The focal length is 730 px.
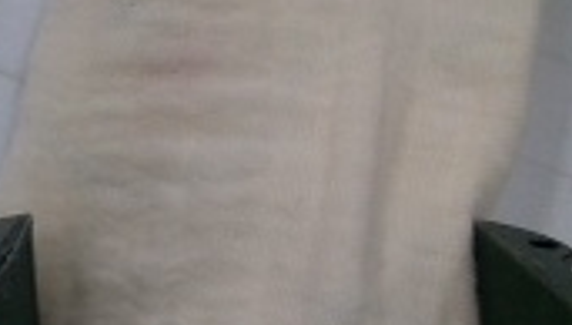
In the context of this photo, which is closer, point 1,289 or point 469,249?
point 1,289

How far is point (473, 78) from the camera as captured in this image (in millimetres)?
110

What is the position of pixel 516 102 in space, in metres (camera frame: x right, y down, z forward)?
(0.032, -0.008, 0.111)

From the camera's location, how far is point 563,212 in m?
0.125

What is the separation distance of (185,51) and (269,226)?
0.087ft

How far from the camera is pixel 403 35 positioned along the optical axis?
0.108 m

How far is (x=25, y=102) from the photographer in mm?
109

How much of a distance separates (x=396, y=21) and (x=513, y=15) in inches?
0.70

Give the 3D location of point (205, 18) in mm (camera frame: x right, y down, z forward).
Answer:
(-11, -20, 101)

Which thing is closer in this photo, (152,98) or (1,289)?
(1,289)

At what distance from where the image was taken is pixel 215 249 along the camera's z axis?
0.300 ft

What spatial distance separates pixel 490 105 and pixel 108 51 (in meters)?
0.054

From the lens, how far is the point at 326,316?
0.293ft

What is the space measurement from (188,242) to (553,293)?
4.2 centimetres

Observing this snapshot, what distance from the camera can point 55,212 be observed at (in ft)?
0.298

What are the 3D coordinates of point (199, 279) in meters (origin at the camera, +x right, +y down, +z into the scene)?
(-0.011, 0.015, 0.090)

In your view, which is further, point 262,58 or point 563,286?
point 262,58

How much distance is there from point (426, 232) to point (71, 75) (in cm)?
5.2

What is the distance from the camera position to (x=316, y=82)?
10.2 cm

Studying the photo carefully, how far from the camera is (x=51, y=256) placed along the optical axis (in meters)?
0.089
